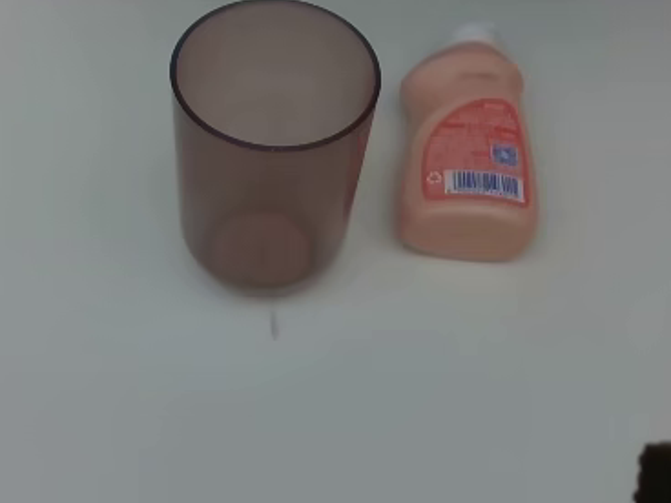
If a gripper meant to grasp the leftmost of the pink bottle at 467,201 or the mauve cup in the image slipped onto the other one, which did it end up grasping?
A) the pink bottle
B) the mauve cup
A
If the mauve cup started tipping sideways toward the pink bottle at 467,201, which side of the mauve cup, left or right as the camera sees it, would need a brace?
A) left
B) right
B
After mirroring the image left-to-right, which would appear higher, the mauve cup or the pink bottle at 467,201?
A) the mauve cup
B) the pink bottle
A
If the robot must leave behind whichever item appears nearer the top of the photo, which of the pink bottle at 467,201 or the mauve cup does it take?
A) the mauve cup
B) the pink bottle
B
